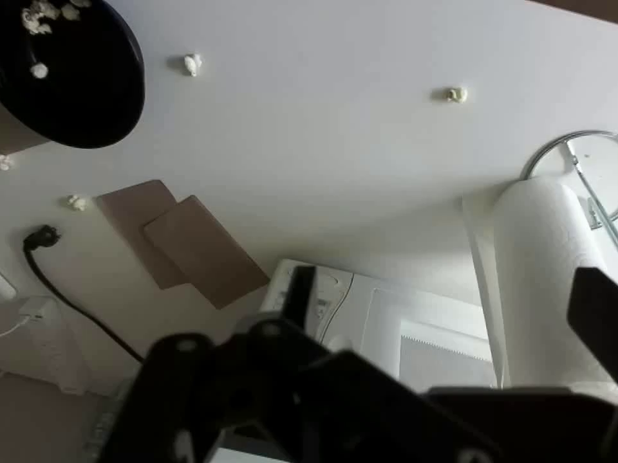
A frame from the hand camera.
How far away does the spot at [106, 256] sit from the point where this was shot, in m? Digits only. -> 0.709
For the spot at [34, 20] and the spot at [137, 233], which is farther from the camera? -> spot at [137, 233]
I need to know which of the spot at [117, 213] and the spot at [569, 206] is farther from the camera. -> spot at [117, 213]
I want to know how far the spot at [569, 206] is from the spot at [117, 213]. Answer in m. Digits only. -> 0.557
